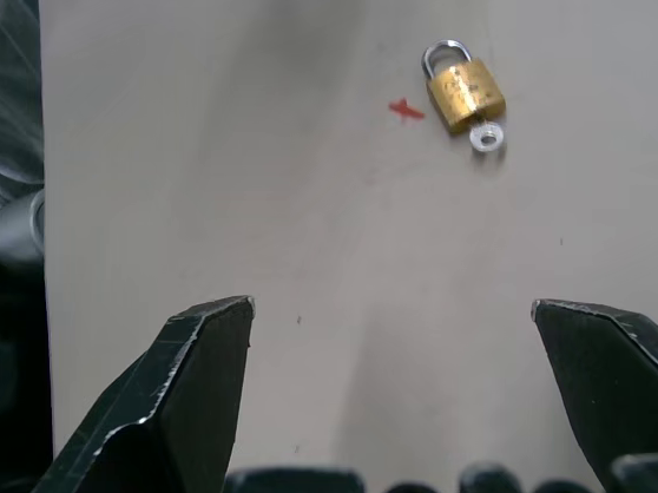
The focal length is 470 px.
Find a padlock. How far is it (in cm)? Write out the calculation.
Location: (466, 94)
Edges: (432, 97), (486, 69)
Apparent span = √((486 − 432)² + (97 − 69)²) = 61 px
Actual span ≈ 2.2 cm
Depth = focal length × actual span ÷ apparent span = 470 × 2.2 ÷ 61 = 17.0 cm
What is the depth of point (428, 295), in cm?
15.5
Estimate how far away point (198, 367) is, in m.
0.069
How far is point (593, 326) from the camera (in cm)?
8.0
